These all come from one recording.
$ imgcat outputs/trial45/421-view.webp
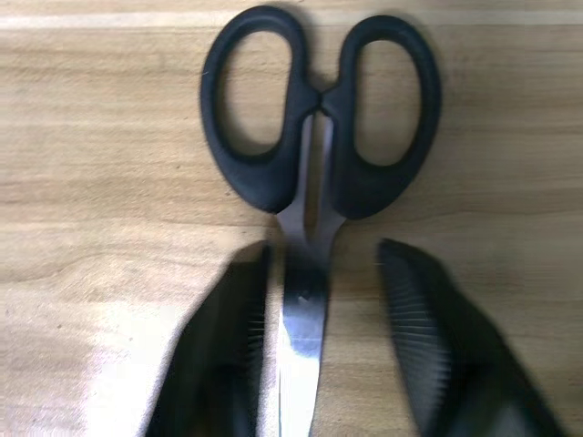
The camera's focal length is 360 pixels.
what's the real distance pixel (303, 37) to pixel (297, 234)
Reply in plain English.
It comes to 0.056 metres.

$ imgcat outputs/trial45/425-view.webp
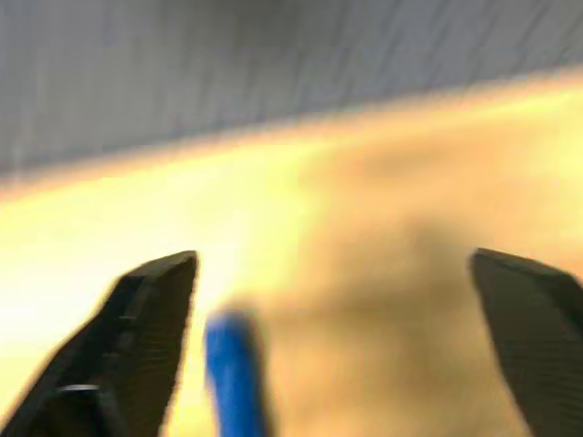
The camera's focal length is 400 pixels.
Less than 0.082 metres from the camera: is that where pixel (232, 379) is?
no

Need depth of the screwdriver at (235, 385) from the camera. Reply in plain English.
I'd say 0.161 metres.

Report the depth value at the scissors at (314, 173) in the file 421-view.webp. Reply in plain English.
0.104 metres from the camera.

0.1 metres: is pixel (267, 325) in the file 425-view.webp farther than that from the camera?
yes

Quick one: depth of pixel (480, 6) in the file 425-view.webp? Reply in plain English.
Its depth is about 0.203 metres.

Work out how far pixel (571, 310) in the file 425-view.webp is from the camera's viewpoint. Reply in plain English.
0.067 metres or so.

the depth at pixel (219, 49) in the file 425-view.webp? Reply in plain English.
Depth: 0.210 metres.

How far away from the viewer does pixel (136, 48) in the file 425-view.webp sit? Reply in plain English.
0.205 metres or so.

